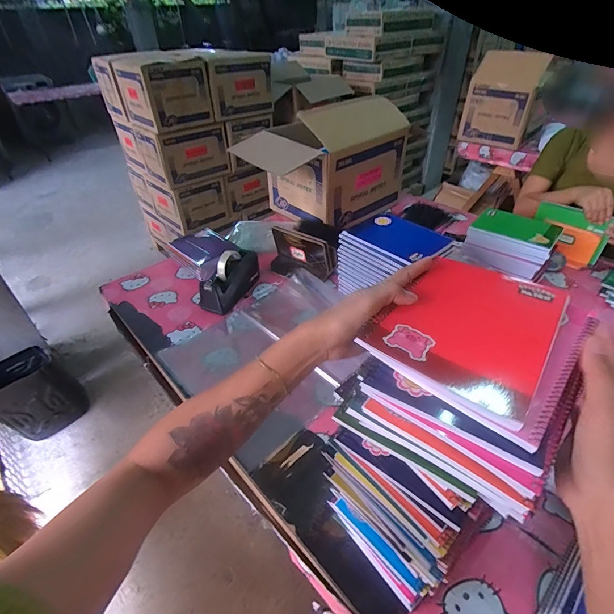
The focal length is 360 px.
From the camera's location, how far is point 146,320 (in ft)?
3.308

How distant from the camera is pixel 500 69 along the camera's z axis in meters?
1.998

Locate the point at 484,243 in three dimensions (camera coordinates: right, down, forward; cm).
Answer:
(48.3, -17.2, 98.7)

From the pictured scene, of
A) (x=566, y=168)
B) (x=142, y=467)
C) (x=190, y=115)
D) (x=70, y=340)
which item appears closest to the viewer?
(x=142, y=467)

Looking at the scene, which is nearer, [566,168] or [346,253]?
[346,253]

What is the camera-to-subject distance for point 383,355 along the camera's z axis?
13.25 inches

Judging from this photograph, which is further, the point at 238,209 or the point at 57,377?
the point at 238,209

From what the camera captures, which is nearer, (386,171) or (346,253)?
(346,253)

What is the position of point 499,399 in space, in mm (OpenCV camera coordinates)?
(157, 76, 298)

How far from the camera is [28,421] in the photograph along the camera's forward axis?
1.650 metres

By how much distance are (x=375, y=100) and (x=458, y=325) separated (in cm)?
118.0

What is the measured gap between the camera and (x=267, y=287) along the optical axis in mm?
1095

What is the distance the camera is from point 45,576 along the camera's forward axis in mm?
245

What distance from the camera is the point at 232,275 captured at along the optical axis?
1033mm

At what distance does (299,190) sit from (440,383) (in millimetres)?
1215

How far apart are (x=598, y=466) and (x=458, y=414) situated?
9.7cm

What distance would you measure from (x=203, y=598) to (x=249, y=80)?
273.8cm

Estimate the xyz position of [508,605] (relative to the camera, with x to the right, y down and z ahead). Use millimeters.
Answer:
(280, 414, 504)

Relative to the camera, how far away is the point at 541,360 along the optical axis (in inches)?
12.74

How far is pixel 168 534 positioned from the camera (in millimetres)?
1393

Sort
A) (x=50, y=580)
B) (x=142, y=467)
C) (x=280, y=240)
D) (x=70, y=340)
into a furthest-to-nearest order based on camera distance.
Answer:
(x=70, y=340)
(x=280, y=240)
(x=142, y=467)
(x=50, y=580)

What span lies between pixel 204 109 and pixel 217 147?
22.8 centimetres
